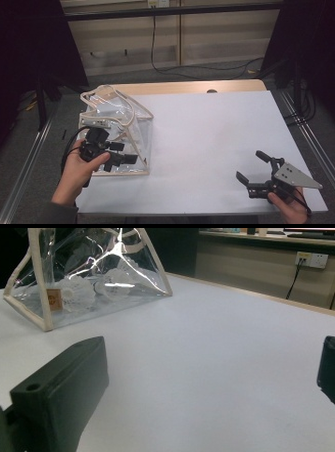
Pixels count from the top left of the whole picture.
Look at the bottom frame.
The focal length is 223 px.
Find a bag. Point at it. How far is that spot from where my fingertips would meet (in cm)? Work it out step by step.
Where the fingertips would meet: pixel (210, 341), depth ~ 11.2 cm
Bag: pixel (84, 268), depth ~ 36.2 cm
Ahead = object depth - fingertip depth = 36.2 - 11.2 = 25.0 cm
Right of the fingertips ~ -18.6 cm
Down from the fingertips ~ -10.5 cm
Total distance = sqrt(ahead**2 + right**2 + down**2) = sqrt(25.0**2 + (-18.6)**2 + (-10.5)**2) = 32.9 cm
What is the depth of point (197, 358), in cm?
26.7
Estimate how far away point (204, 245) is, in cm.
187.0
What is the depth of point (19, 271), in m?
0.39
